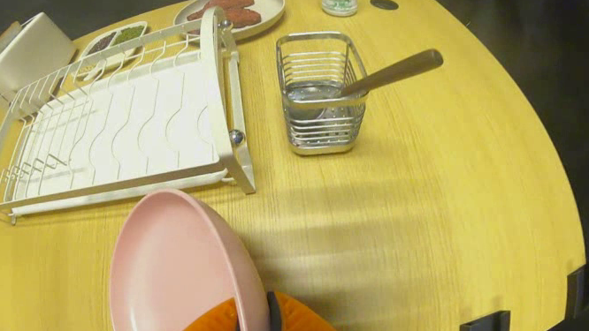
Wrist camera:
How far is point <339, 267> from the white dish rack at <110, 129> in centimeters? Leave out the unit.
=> 35.7
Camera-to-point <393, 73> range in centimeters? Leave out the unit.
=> 18.4
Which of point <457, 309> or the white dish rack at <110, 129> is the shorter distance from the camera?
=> point <457, 309>
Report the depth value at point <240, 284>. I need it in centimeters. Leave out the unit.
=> 10.8
